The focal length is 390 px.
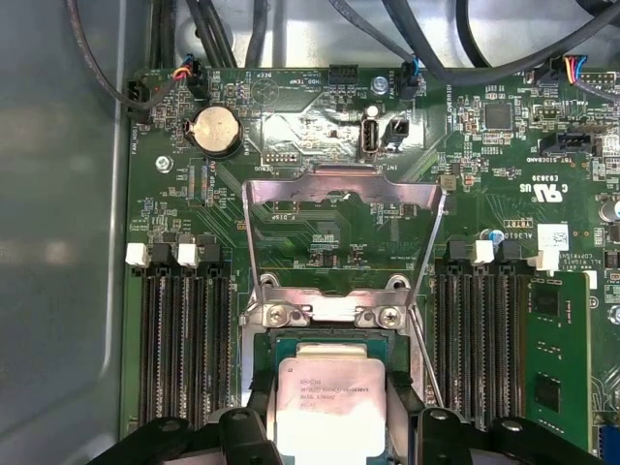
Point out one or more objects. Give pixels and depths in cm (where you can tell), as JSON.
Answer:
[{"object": "cpu cover", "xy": [344, 185], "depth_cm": 16.3}, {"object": "thin wire locking lever", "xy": [426, 359]}]

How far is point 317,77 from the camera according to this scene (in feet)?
0.559

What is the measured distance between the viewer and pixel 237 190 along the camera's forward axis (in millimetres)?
166

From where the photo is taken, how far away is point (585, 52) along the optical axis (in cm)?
18.0

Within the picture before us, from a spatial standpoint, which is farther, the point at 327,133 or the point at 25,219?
the point at 327,133

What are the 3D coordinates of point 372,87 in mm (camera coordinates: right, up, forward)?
(29, 66, 169)

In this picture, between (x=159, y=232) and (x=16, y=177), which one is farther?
(x=159, y=232)

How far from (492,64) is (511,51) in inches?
0.46

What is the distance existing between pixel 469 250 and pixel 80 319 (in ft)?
0.490

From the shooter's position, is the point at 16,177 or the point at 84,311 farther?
the point at 84,311

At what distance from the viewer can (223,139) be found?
163 mm

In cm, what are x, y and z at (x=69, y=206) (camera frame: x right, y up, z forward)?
(-8.4, 1.1, 13.4)

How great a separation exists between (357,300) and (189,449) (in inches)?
3.39

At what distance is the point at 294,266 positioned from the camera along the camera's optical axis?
165 mm

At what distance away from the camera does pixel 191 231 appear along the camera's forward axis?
0.549ft

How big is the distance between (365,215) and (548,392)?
0.096m

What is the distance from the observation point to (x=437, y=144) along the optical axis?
0.167 metres

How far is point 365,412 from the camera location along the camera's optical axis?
0.153 meters
